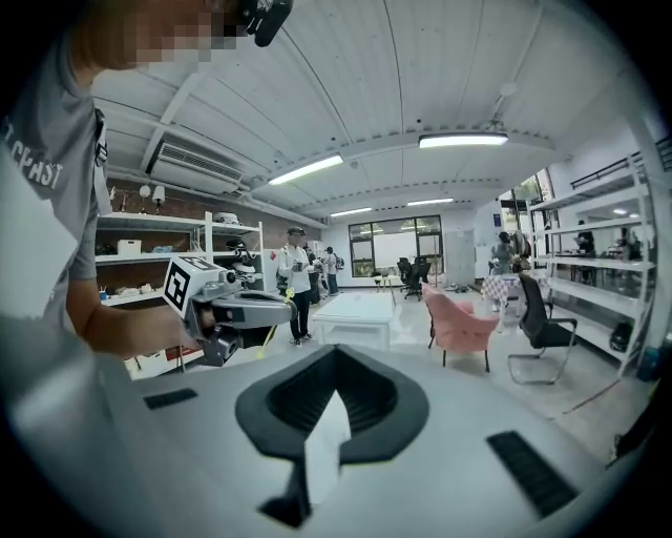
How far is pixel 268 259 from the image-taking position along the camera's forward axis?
2.766m

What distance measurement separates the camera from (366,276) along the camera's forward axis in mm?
4707

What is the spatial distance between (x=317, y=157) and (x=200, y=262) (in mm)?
2490

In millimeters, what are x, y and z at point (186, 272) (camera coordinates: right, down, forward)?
(-177, 6, 149)

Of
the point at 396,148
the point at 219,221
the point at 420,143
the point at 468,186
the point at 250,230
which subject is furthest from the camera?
the point at 468,186

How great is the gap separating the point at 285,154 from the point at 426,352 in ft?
10.465

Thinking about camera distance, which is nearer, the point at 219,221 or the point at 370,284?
the point at 219,221

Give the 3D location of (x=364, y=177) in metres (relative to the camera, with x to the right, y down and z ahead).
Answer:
(0.596, -1.789, 2.881)

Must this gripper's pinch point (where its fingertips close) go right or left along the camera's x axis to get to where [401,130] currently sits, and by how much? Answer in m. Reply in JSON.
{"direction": "right", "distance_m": 0.852}

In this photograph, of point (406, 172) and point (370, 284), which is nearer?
point (406, 172)

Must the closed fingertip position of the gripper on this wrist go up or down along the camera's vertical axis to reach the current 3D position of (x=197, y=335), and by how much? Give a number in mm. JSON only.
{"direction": "down", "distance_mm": 32}

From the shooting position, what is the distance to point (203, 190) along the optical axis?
78.06 inches

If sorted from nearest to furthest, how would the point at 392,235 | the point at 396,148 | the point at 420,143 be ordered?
the point at 420,143
the point at 396,148
the point at 392,235

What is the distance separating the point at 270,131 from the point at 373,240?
3837mm

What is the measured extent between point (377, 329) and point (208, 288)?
1244 millimetres

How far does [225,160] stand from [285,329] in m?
2.830

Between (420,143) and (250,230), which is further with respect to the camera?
(250,230)

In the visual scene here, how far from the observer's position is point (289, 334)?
2.401 metres

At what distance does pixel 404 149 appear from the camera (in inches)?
76.75

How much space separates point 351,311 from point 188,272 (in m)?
1.128

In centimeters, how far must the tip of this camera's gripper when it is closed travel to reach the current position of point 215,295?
16.2

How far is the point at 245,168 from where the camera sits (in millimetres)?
2106

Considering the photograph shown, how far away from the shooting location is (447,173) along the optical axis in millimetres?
2530

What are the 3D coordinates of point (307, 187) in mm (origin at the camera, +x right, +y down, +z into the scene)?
(-588, -1700, 3161)

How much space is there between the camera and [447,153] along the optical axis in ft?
6.239

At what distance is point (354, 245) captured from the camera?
187.52 inches

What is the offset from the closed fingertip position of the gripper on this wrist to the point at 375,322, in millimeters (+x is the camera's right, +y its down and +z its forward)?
(271, 303, 882)
